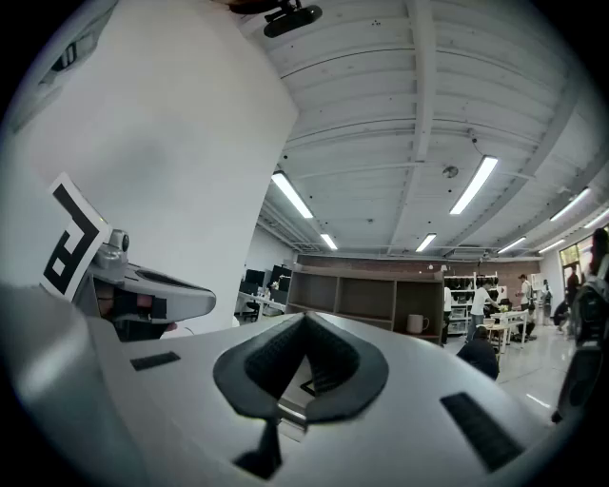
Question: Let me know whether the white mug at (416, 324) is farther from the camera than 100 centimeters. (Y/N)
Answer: N

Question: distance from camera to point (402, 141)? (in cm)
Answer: Depth: 128.5 centimeters.

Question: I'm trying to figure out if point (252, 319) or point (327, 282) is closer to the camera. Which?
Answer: I'd say point (327, 282).

